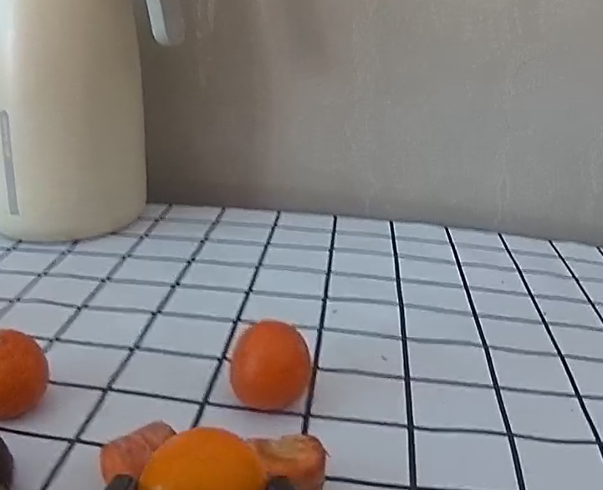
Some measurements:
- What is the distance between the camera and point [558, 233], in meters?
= 0.549
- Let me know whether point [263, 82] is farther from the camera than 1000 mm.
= no
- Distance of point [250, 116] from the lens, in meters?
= 0.545
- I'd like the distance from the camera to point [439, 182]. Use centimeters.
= 54.7
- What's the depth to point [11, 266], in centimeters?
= 40.9
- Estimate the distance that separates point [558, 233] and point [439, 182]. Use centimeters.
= 12.3
